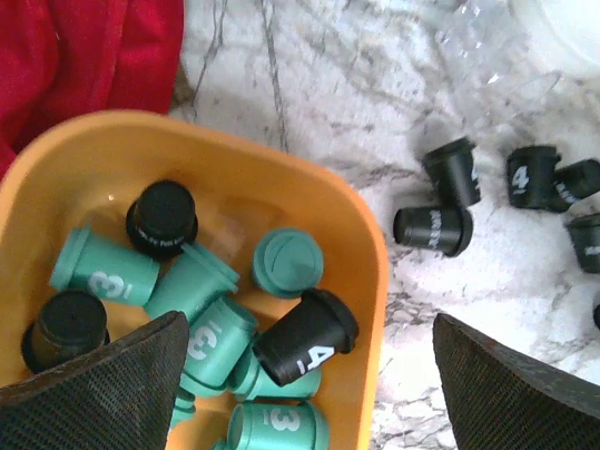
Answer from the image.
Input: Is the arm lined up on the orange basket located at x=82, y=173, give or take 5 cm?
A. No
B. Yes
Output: A. No
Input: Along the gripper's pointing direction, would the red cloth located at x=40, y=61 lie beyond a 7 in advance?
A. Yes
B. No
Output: B. No
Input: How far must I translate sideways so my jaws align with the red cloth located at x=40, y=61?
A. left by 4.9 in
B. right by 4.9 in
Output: A. left by 4.9 in
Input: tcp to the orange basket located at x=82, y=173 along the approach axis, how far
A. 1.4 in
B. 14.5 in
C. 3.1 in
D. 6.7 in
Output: C. 3.1 in
